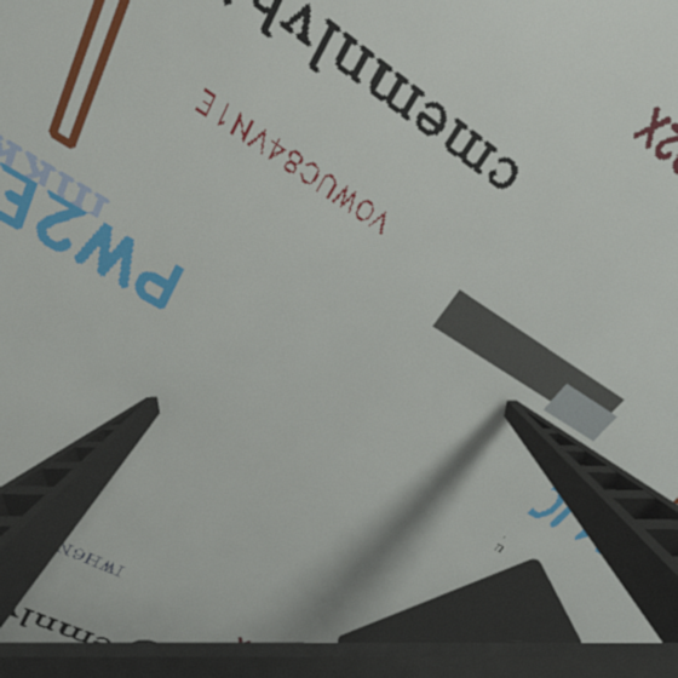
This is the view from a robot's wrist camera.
> From this vantage point, how far off is the card at 481,613? Use cm.
14.9cm
> Going by depth from the camera, is point 501,241 the nearer one relative to point 523,520? Answer yes or no.
yes
> What's the camera depth reading for point 199,340? Use cm.
11.2cm
> At what distance from the camera does point 18,334 appear? Use cm.
11.1cm
